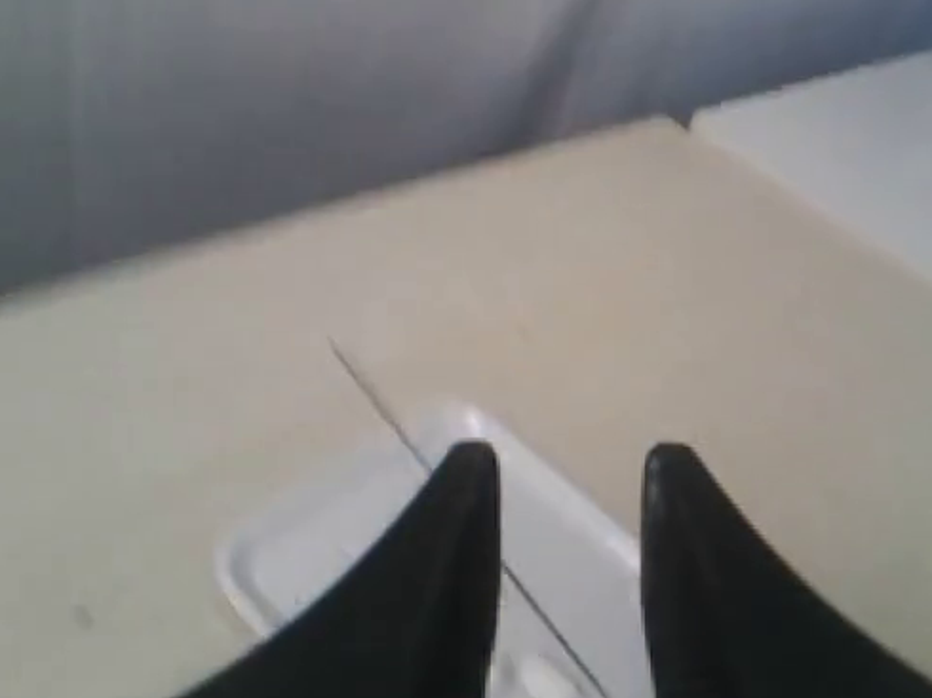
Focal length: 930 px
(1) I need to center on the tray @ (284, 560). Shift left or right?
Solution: Left, that's it.
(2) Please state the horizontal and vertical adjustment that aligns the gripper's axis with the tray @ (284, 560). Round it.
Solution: The gripper should go 0.14 m to the left and 0.24 m down.
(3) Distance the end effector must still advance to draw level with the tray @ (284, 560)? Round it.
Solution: Something like 0.29 m.
